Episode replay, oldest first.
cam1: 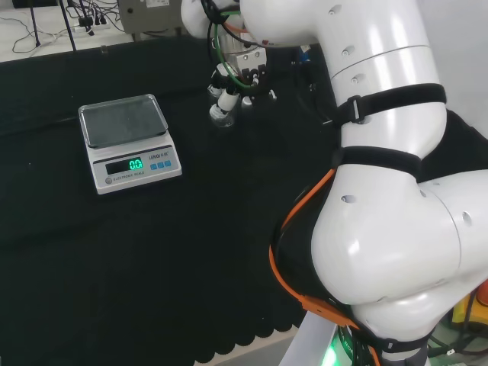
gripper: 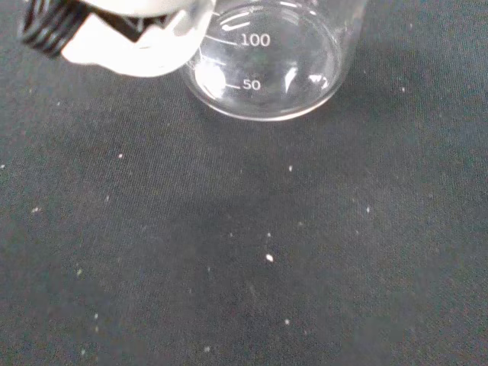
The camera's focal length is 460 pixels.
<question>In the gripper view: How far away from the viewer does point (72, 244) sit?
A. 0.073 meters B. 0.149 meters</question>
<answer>B</answer>
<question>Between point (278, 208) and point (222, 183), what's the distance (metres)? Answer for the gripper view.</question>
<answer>0.021 meters</answer>
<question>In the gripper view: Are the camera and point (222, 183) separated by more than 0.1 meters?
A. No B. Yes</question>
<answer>B</answer>
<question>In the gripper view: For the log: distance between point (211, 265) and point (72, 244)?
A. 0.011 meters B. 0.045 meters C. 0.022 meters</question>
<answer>B</answer>
